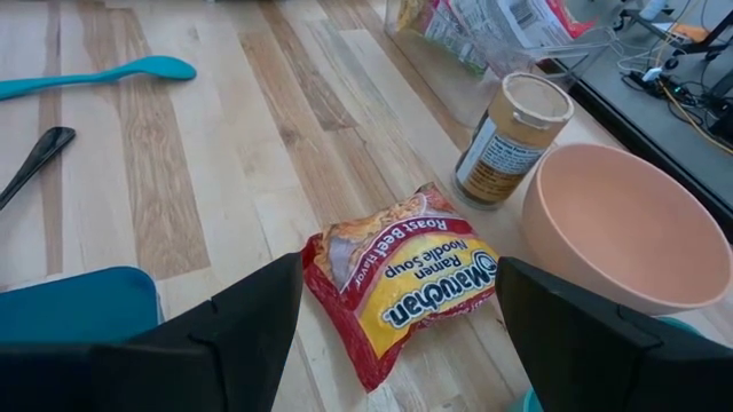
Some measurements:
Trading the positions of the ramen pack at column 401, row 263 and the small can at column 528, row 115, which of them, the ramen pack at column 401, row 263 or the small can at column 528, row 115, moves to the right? the ramen pack
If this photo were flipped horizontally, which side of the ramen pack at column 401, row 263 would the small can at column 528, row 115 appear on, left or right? left
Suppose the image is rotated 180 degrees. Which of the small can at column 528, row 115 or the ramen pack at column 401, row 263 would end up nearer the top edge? the ramen pack
